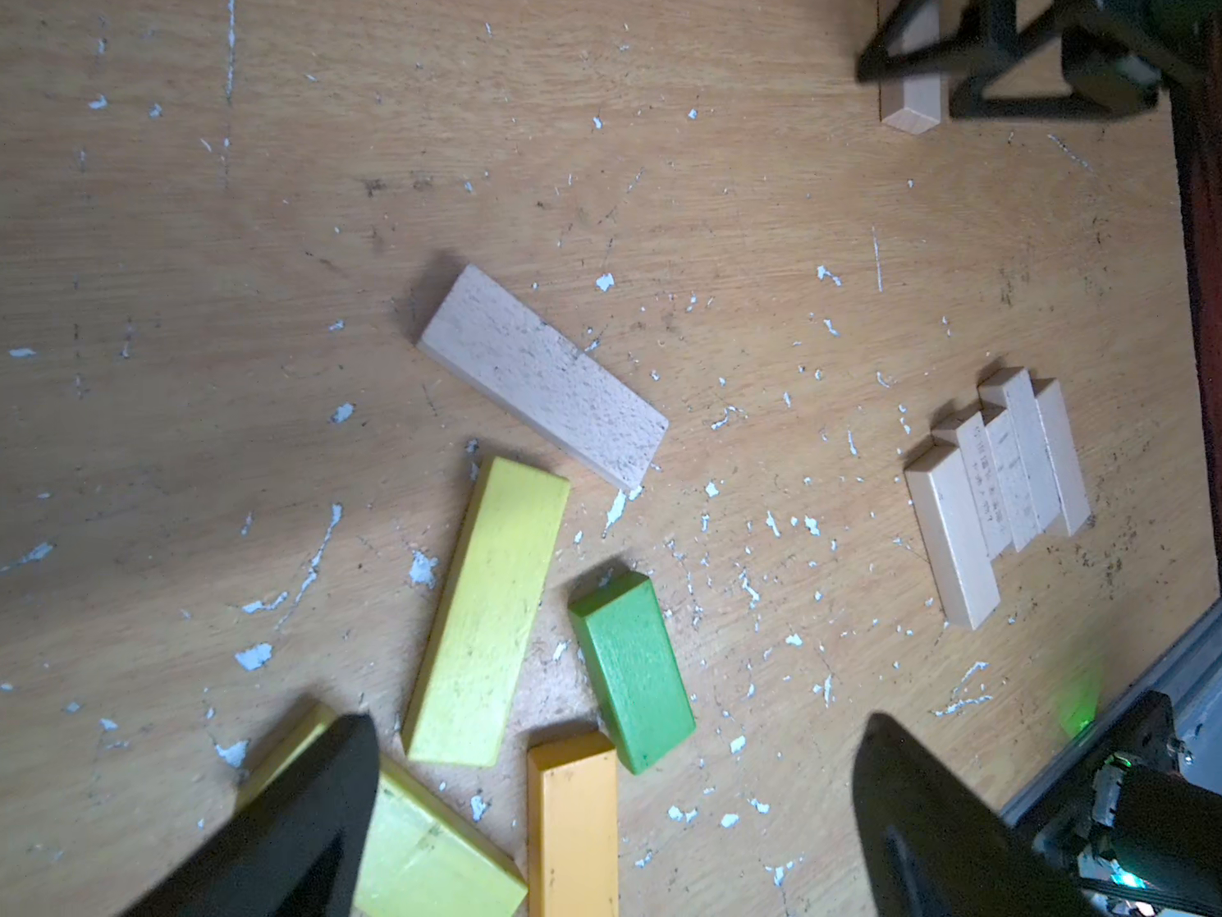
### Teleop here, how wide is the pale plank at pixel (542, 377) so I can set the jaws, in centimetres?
3.1 cm

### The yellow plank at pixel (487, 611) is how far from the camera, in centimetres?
17.6 cm

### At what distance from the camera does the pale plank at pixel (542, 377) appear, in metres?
0.187 m

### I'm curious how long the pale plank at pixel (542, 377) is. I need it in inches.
3.5 in

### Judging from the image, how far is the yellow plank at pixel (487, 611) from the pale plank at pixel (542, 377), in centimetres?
7.4 cm

